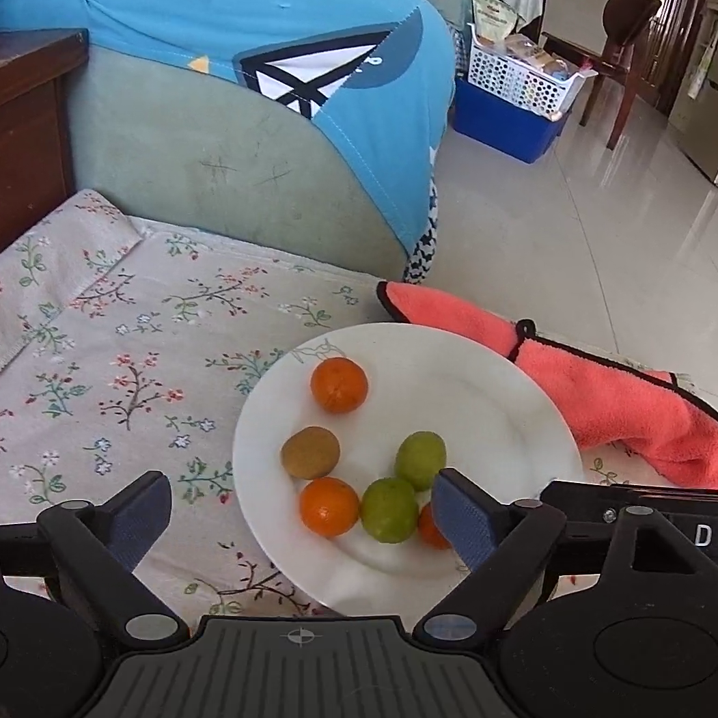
Query: Of the green fruit and the white plate, which one is farther from the camera?
(a) the white plate
(b) the green fruit
Result: a
Query: Would the green fruit go between two walls 1.8 cm apart?
(a) No
(b) Yes
Result: a
Query: Tell me how far into the scene the brown kiwi sits, measured from the camera.
(a) 111.8 cm
(b) 12.5 cm
(c) 53.9 cm
(d) 26.0 cm
Result: d
Query: Say the depth of the pink towel.
(a) 30.3 cm
(b) 59.1 cm
(c) 15.5 cm
(d) 8.0 cm
Result: a
